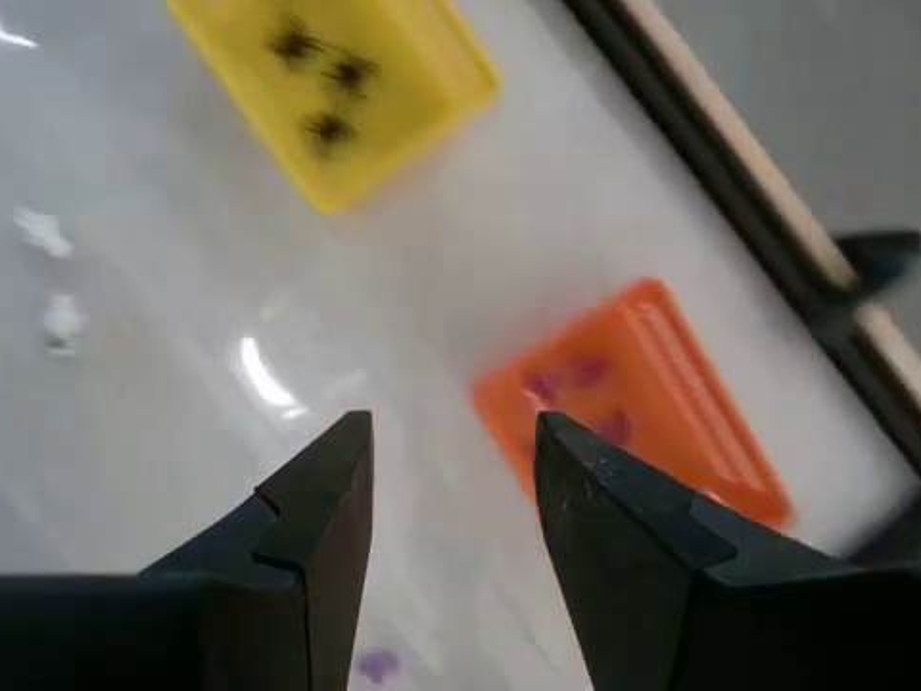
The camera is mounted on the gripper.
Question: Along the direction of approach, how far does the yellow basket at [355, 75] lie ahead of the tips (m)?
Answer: about 0.288 m

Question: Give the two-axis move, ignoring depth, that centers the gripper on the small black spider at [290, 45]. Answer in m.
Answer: 0.078 m left / 0.090 m up

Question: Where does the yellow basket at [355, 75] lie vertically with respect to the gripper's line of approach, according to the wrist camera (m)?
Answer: 0.073 m up

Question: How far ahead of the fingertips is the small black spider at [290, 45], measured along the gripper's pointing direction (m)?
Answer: about 0.292 m

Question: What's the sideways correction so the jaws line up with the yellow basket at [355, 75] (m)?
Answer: 0.041 m left

